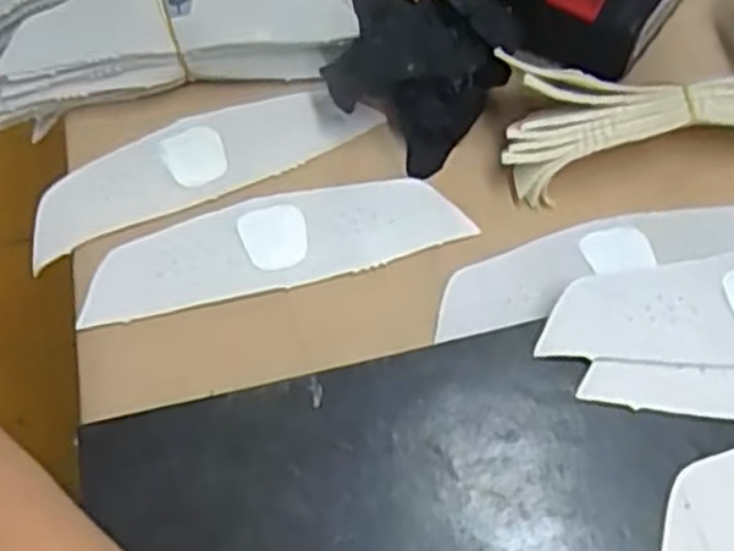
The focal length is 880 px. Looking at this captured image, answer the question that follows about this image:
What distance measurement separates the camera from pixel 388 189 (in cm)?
46.3

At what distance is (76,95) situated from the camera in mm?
480

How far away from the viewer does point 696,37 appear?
0.528 m

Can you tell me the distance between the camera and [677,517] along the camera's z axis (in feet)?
1.168

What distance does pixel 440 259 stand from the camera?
0.441 m

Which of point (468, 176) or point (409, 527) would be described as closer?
point (409, 527)

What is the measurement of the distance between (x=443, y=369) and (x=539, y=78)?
0.157 meters

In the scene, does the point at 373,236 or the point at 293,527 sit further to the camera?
the point at 373,236

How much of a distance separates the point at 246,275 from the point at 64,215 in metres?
0.103

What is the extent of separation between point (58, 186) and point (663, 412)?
31.9cm

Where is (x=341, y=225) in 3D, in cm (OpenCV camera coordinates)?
(-1.3, -2.6, 45.3)

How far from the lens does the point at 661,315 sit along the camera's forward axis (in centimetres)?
39.8

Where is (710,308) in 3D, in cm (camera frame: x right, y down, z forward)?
(15.3, 1.4, 39.8)

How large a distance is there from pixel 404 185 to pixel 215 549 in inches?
8.19

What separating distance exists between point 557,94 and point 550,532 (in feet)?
0.701

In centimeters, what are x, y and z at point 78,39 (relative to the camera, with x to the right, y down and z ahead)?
(-15.6, -12.8, 46.8)

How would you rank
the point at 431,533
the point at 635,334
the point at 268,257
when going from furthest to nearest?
the point at 268,257
the point at 635,334
the point at 431,533

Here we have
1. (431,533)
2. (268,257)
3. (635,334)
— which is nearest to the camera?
(431,533)

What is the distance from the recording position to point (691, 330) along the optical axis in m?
0.394

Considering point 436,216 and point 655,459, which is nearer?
point 655,459

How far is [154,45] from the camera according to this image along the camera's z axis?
467 mm

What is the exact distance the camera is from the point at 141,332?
42.0 cm

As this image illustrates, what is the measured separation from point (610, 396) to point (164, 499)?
0.191 meters
